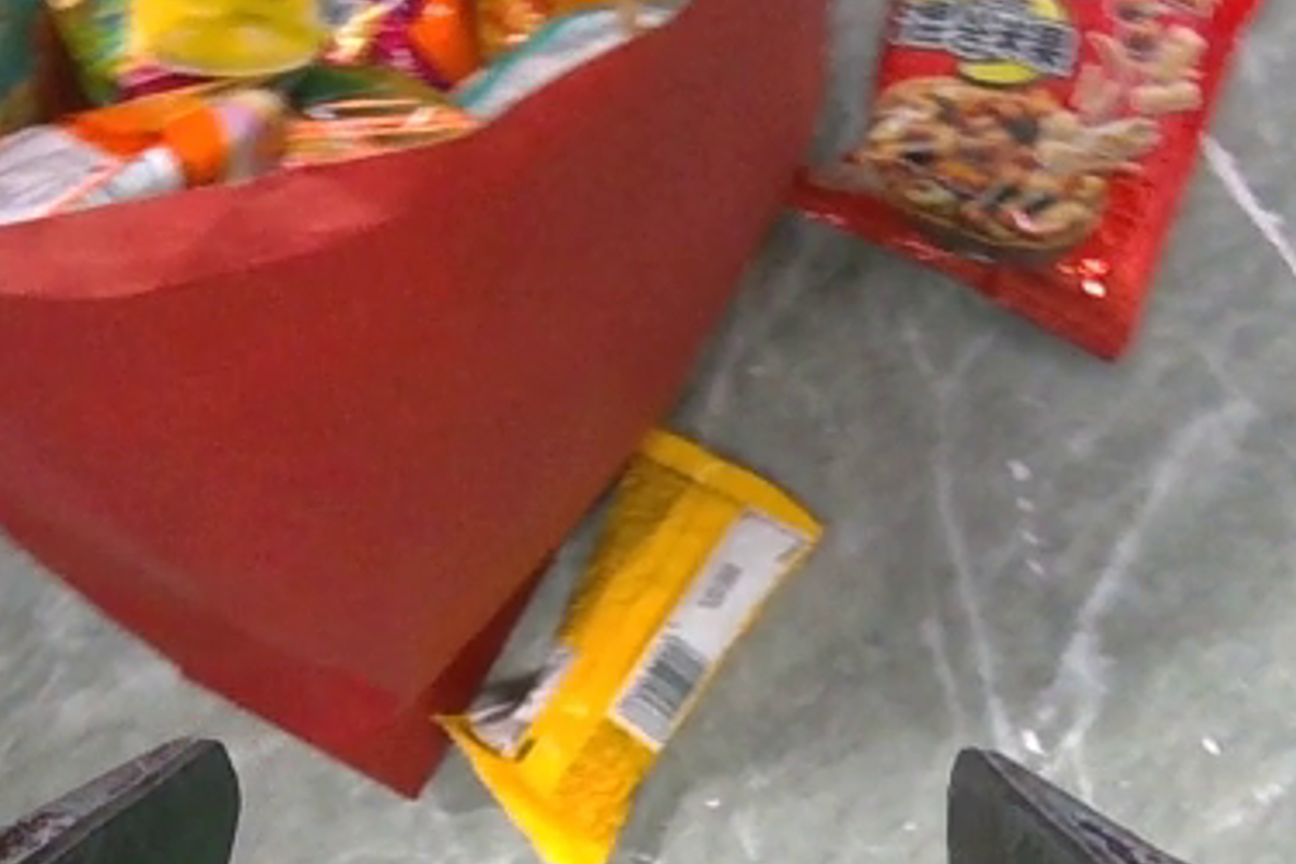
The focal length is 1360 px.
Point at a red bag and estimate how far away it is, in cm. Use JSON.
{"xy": [302, 416], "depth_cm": 23.4}
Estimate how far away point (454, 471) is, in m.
0.275
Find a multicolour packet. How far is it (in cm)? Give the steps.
Pixel: (1062, 25)
Opposite edges: (889, 21), (1194, 160)
Size in pixels = sqrt((1194 - 889)**2 + (160 - 21)**2) = 335 px
Physical size ~ 10.1 cm
Distance = focal length * physical size / size in pixels = 1360 * 10.1 / 335 = 41.0 cm
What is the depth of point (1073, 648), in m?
0.396
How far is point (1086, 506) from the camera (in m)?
0.404
